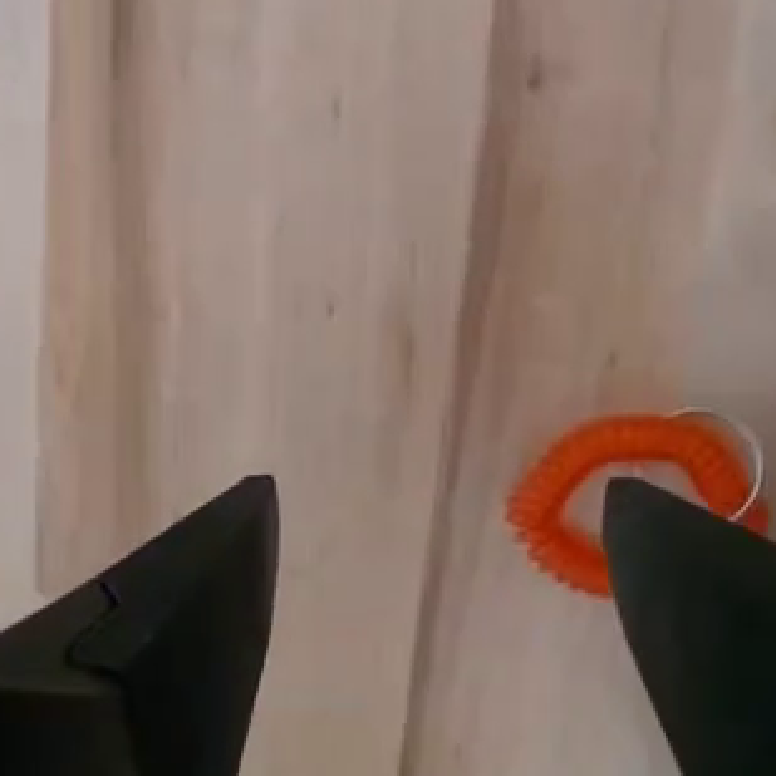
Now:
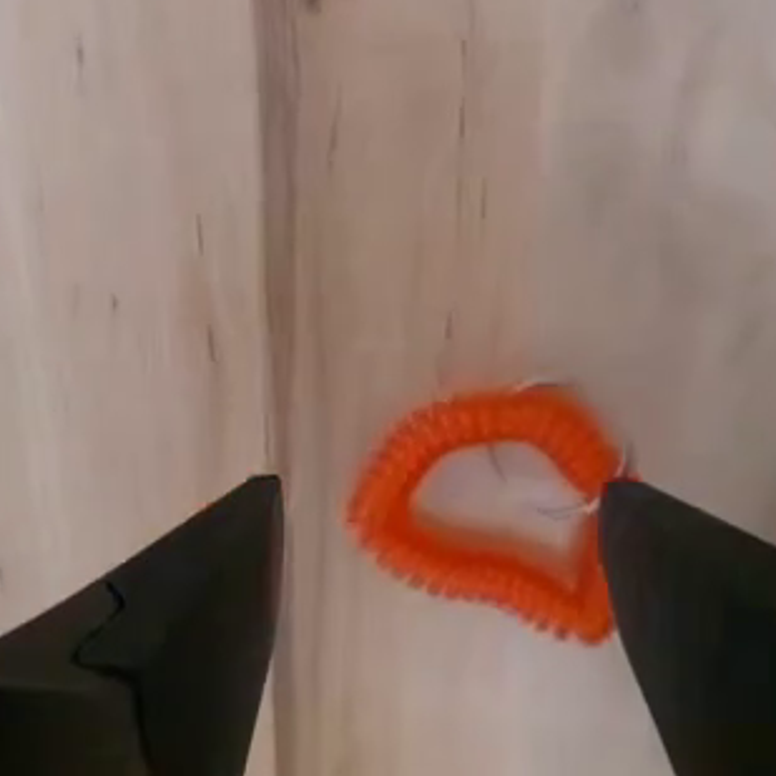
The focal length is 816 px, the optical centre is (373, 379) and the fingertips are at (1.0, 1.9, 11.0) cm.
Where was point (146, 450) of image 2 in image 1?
[336, 436]
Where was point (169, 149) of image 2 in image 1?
[397, 189]
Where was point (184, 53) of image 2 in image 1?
[422, 114]
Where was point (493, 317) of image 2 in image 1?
[651, 354]
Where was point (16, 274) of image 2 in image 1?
[251, 276]
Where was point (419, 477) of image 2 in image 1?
[577, 482]
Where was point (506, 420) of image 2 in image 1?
[659, 440]
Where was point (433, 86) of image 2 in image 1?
[623, 163]
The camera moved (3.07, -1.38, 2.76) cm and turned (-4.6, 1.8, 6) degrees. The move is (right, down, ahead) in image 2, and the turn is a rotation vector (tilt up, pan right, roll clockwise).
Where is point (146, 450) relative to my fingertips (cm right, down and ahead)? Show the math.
Match in image 1: (336, 436)
Lens distortion: small
Corrected for the turn = (336, 436) rotated by (4.6, -1.8, -6) degrees = (313, 375)
Shift in x = 313 − 146 = 167 px
Pixels from centre = 313 − 373 = -60 px
Depth = (focal length × move right − pixels from centre × move ahead) / shift = (816 × 3.07 − (-60) × 2.76) / 167 = (2505.12 − (-165.6)) / 167 = 2670.72 / 167 = 16.0 cm
Right of the camera = (x − centre x) × depth / focal length = (146 − 373) × 16.0 / 816 = -4.5 cm
Down from the camera = (y − centre y) × depth / focal length = (450 − 379) × 16.0 / 816 = 1.4 cm
From the fingertips = (right, down, depth) − fingertips = (-4.5, 1.4, 16.0) − (1.0, 1.9, 11.0) = (-5.5, -0.5, 5.0) cm
If I closed now, would that point be between the fingertips? no
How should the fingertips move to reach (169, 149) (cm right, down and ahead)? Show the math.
Match in image 1: (397, 189)
Lens distortion: small
Corrected for the turn = (397, 189) rotated by (4.6, -1.8, -6) degrees = (348, 118)
Shift in x = 348 − 169 = 179 px
Pixels from centre = 348 − 373 = -25 px
Depth = (focal length × move right − pixels from centre × move ahead) / shift = (816 × 3.07 − (-25) × 2.76) / 179 = (2505.12 − (-69)) / 179 = 2574.12 / 179 = 14.4 cm
Right of the camera = (x − centre x) × depth / focal length = (169 − 373) × 14.4 / 816 = -3.6 cm
Down from the camera = (y − centre y) × depth / focal length = (149 − 379) × 14.4 / 816 = -4.1 cm
From the fingertips = (right, down, depth) − fingertips = (-3.6, -4.1, 14.4) − (1.0, 1.9, 11.0) = (-4.6, -6.0, 3.4) cm
If I closed now, would that point be between the fingertips? no
